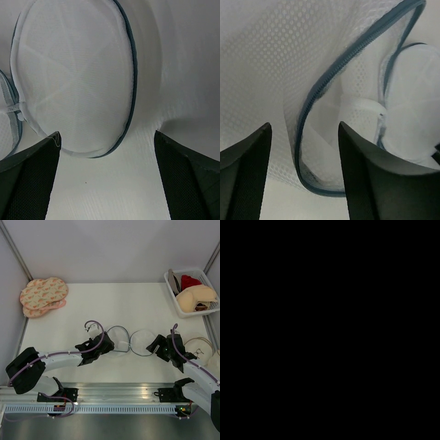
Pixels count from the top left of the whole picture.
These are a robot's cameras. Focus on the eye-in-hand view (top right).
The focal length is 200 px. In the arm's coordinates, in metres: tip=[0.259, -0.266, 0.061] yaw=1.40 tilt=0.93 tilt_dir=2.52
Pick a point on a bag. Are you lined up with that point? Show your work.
Bag: pixel (271, 64)
Spot straight below the gripper: (277, 117)
Offset right in the image ≈ -0.007 m
Offset up in the image ≈ 0.050 m
Image right, in the arm's axes = (cos(yaw), sin(yaw)) = (cos(1.40), sin(1.40)) = (0.170, 0.985)
Image up, in the arm's axes = (-sin(yaw), cos(yaw)) = (-0.985, 0.170)
Move = offset right × image right + offset up × image up = -0.007 × (0.170, 0.985) + 0.050 × (-0.985, 0.170) = (-0.050, 0.002) m
New position = tip + move = (0.259, -0.266) + (-0.050, 0.002) = (0.209, -0.264) m
Distance to move = √((-0.050)² + 0.002²) = 0.050 m
Lined up (within 0.02 m)? 0.050 ≥ 0.02, so no
